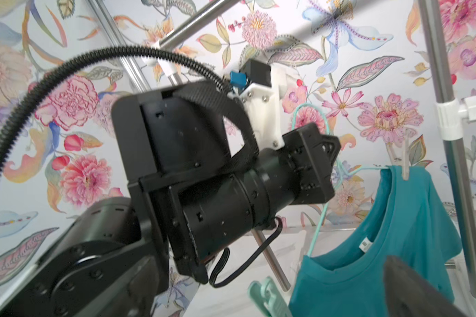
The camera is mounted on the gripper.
the teal t-shirt seen at (337, 305) sideways distance from gripper: 6.9 centimeters right.
tool-frame up/down offset to the teal t-shirt seen at (337, 305): 16.2 centimeters down.
the teal t-shirt seen at (337, 305) depth (from camera): 23.8 centimeters.
claw tip to the pale green clothespin seen at (266, 296) distance: 10.7 centimeters.
